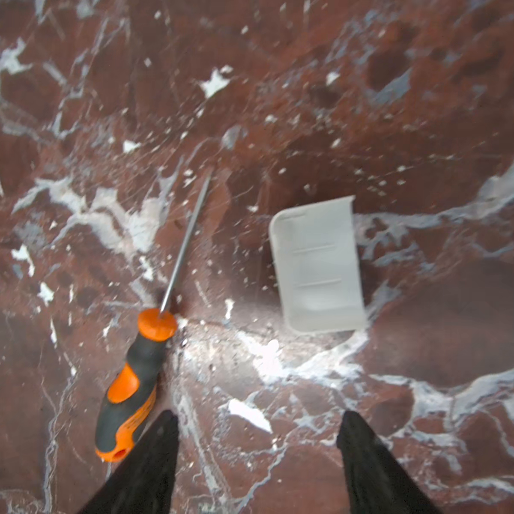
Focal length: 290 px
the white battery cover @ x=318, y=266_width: 0.039 metres
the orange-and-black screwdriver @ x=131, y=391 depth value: 0.145 metres
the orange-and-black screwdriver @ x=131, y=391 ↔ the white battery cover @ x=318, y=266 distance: 0.109 metres
